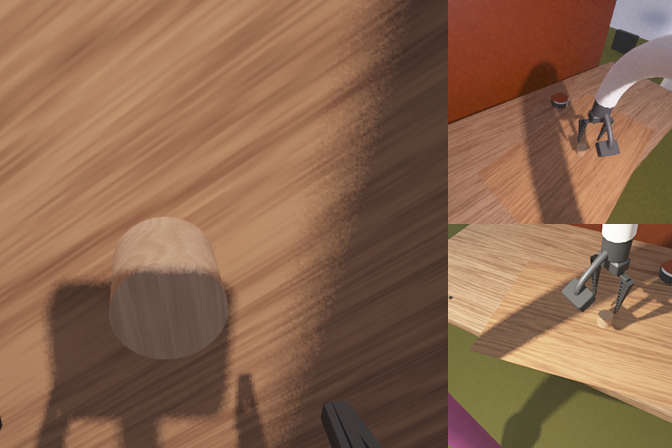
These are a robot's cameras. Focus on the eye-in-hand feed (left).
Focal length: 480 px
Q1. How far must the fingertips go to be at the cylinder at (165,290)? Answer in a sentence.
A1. Measured at the fingertips, my distance to the cylinder at (165,290) is 5.3 centimeters.

